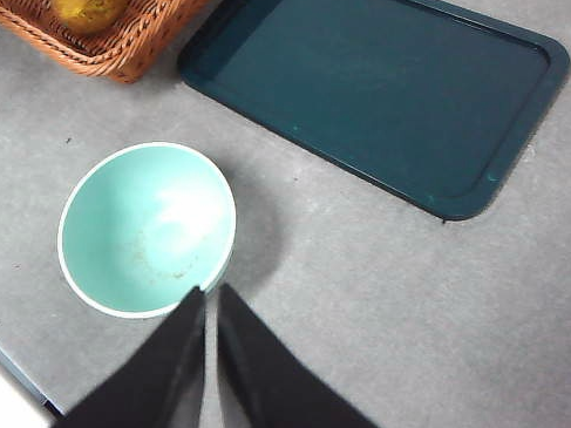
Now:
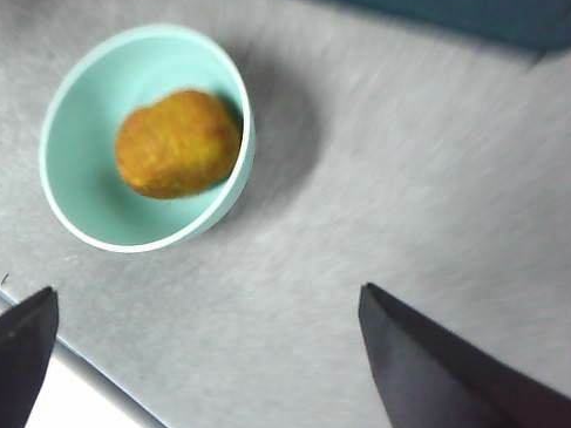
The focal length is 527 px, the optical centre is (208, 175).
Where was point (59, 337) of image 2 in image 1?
[33, 383]
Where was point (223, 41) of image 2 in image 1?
[216, 157]
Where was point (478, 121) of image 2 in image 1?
[400, 257]
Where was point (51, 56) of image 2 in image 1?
[68, 141]
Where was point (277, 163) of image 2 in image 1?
[245, 263]
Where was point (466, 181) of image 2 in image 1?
[386, 301]
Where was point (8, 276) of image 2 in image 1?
out of view
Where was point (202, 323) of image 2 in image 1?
hidden
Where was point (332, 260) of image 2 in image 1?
hidden
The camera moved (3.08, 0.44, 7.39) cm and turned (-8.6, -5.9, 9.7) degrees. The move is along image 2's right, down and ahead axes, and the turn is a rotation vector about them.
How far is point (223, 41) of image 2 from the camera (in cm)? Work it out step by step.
Same point in image 1: (216, 157)
Lens distortion: small
Without the rotation = (216, 157) rotated by (8.6, 5.9, -9.7) degrees = (261, 71)
Disparity in x = 261 - 223 = 38 px
Pixels from centre = 261 - 208 = 53 px
Depth = (focal length * move right - pixels from centre * move ahead) / disparity = (527 * 3.08 - 53 * 7.39) / 38 = (1623.16 - 391.67) / 38 = 1231.49 / 38 = 32.4 cm
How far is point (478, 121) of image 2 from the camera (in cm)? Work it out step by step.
Same point in image 1: (400, 257)
Lens distortion: small
Without the rotation = (400, 257) rotated by (8.6, 5.9, -9.7) degrees = (467, 140)
Disparity in y = 140 - 121 = 19 px
Pixels from centre = 140 - 175 = -35 px
Depth = (focal length * move down - pixels from centre * move ahead) / disparity = (527 * 0.44 - (-35) * 7.39) / 19 = (231.88 - (-258.65)) / 19 = 490.53 / 19 = 25.8 cm
